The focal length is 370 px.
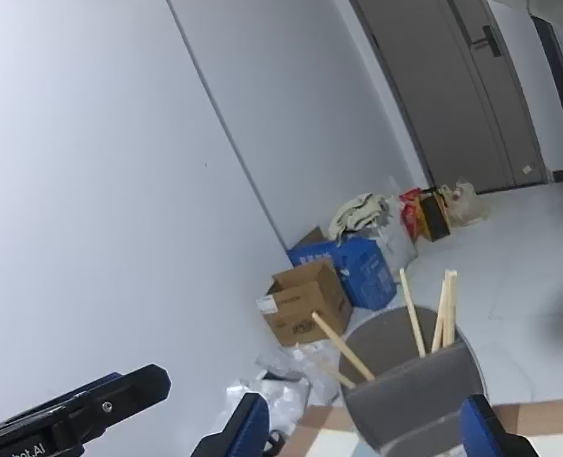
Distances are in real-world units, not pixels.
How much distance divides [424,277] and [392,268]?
150 mm

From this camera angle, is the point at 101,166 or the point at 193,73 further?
the point at 193,73

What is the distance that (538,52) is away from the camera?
5.316ft

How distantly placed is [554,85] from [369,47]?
123.1 centimetres

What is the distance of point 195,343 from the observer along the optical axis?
1.14m

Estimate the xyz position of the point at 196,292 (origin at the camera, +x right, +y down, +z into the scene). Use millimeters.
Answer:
(-287, 202, 1189)

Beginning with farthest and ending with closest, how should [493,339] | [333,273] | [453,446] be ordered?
1. [333,273]
2. [493,339]
3. [453,446]

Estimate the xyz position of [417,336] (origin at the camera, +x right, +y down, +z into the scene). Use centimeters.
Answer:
(11.0, 8.7, 27.5)

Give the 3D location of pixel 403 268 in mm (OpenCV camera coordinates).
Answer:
(563, 179, 1621)

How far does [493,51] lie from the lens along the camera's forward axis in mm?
1814

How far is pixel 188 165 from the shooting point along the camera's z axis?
4.181ft

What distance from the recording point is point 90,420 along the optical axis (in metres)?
0.12

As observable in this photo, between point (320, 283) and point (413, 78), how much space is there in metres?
1.78

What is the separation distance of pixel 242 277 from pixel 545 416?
1145 millimetres

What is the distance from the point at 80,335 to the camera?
0.90m

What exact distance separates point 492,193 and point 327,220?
49.03 inches

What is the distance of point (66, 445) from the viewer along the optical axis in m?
0.10

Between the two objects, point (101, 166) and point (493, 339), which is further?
point (101, 166)

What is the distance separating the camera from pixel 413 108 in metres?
2.34

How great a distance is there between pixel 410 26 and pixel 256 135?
4.696 ft

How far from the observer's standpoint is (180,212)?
48.01 inches

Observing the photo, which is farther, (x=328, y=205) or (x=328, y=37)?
(x=328, y=37)

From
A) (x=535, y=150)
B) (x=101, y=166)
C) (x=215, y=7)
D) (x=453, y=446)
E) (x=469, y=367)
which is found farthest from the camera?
(x=535, y=150)
